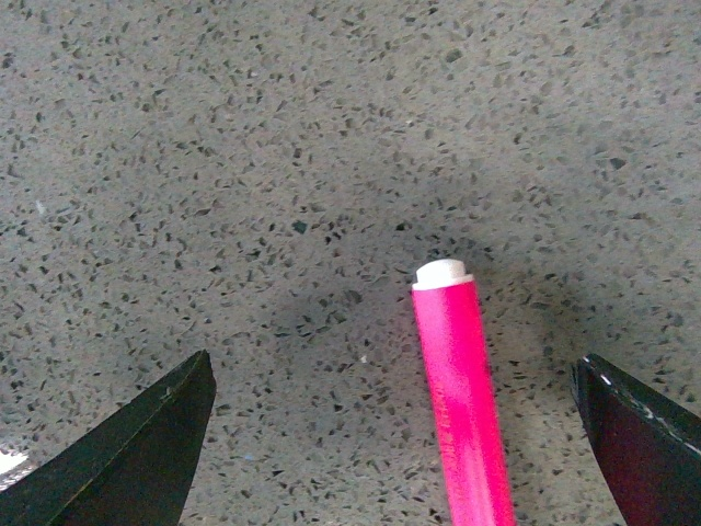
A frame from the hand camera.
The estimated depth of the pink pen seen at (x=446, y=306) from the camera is 4 inches.
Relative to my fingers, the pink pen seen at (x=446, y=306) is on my right.
